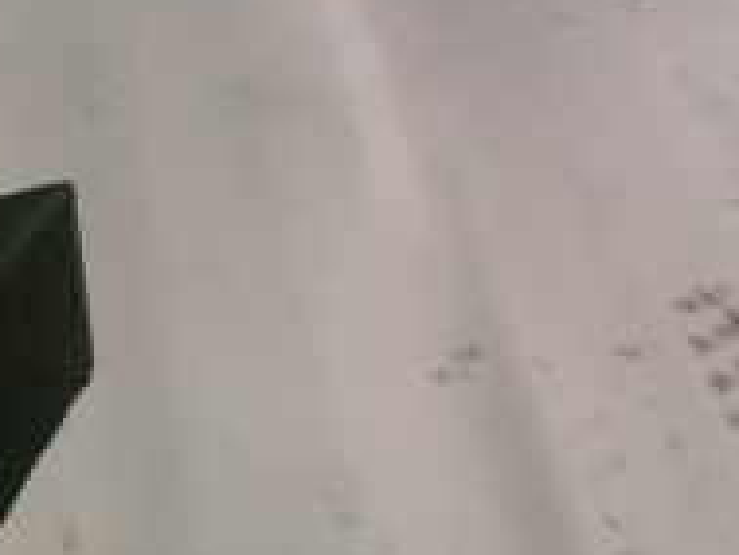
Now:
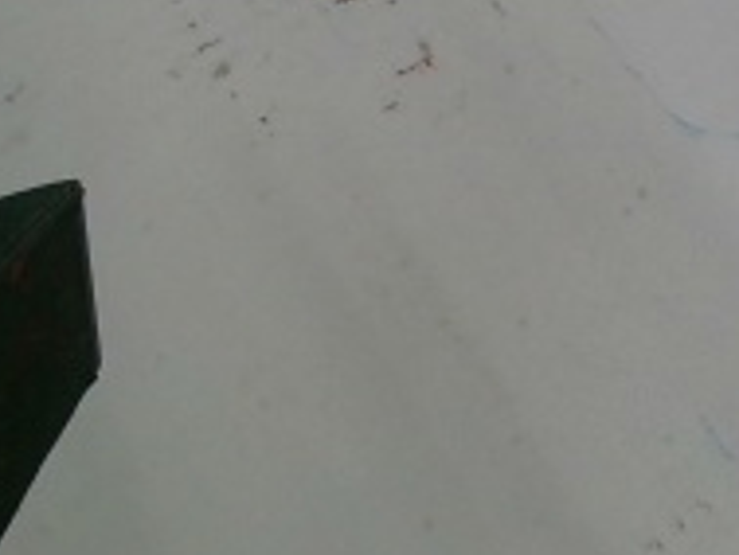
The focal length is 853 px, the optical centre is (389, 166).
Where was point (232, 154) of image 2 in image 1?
out of view
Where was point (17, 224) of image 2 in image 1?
on the gripper
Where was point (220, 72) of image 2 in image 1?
out of view
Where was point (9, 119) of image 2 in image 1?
out of view
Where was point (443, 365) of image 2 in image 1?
out of view
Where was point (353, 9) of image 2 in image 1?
out of view
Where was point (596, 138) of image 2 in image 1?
out of view
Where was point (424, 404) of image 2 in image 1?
out of view
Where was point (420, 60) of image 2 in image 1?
out of view
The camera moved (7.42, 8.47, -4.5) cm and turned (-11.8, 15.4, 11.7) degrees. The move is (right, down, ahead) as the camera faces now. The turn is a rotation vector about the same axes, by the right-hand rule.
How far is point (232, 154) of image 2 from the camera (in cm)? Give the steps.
Match in image 1: out of view, so can't triangulate
Depth by eye ≈ 27.4 cm
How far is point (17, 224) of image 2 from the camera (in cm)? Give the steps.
Match in image 1: it moves with the camera, so can't triangulate
Depth by eye ≈ 8.2 cm
